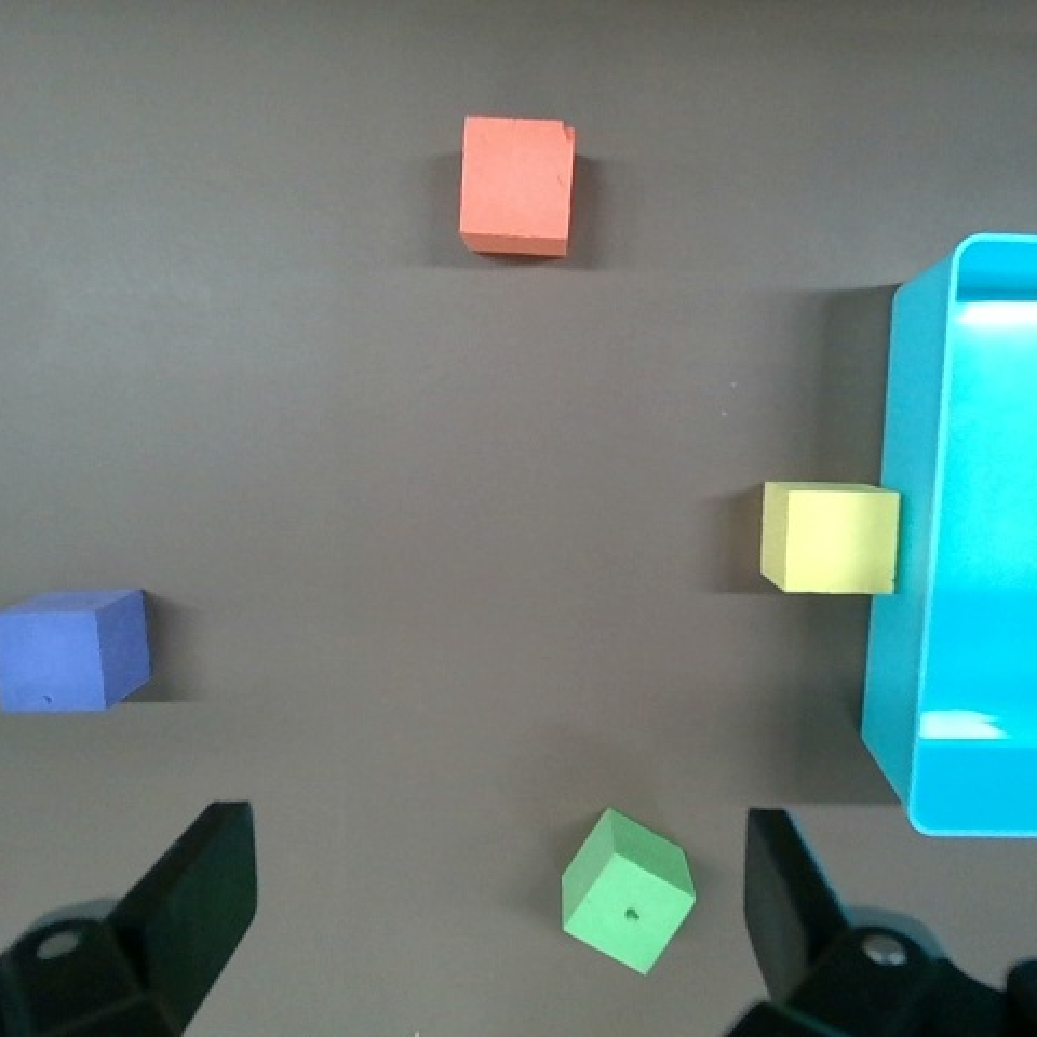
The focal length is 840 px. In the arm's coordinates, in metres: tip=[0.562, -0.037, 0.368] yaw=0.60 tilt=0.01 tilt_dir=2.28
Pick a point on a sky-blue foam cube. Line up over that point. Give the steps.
Sky-blue foam cube: pixel (70, 649)
Where the gripper would land: (540, 553)
Error right in the image ≈ -0.272 m
Error up in the image ≈ -0.044 m
Image right, in the arm's axes = (cos(yaw), sin(yaw)) = (cos(0.60), sin(0.60)) = (0.825, 0.565)
Image up, in the arm's axes = (-sin(yaw), cos(yaw)) = (-0.565, 0.825)
Move = error right · image right + error up · image up = -0.272 · (0.825, 0.565) + (-0.044) · (-0.565, 0.825) = (-0.200, -0.190) m
New position = tip + move = (0.562, -0.037) + (-0.200, -0.190) = (0.362, -0.227) m
Length of the move = √((-0.200)² + (-0.190)²) = 0.276 m
Lined up already (within 0.02 m)? 0.276 ≥ 0.02, so no
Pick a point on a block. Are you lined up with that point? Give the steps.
Block: pixel (627, 884)
Where the gripper would land: (540, 553)
Error right in the image ≈ 0.050 m
Error up in the image ≈ -0.194 m
Image right, in the arm's axes = (cos(yaw), sin(yaw)) = (cos(0.60), sin(0.60)) = (0.825, 0.565)
Image up, in the arm's axes = (-sin(yaw), cos(yaw)) = (-0.565, 0.825)
Move = error right · image right + error up · image up = 0.050 · (0.825, 0.565) + (-0.194) · (-0.565, 0.825) = (0.151, -0.132) m
New position = tip + move = (0.562, -0.037) + (0.151, -0.132) = (0.713, -0.169) m
Length of the move = √(0.151² + (-0.132)²) = 0.201 m
Lined up (within 0.02 m)? 0.201 ≥ 0.02, so no
